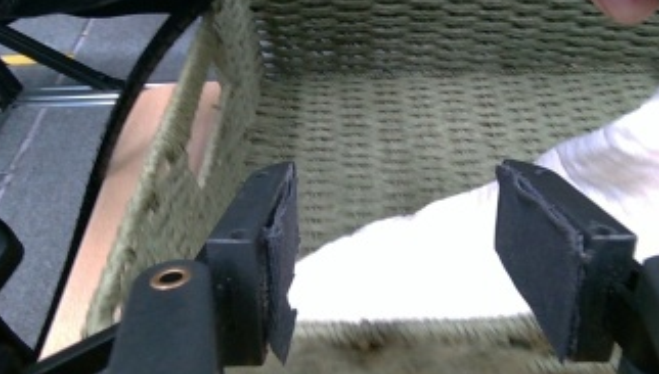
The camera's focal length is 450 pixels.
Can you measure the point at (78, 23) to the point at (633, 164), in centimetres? Just about 179.2 centimeters.
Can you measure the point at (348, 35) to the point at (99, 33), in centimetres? Just about 147.0 centimeters.
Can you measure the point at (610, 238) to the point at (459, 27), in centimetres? Just about 29.9 centimeters.
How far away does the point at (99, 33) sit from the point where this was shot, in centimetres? The camera is 151.5 centimeters from the point at (99, 33).
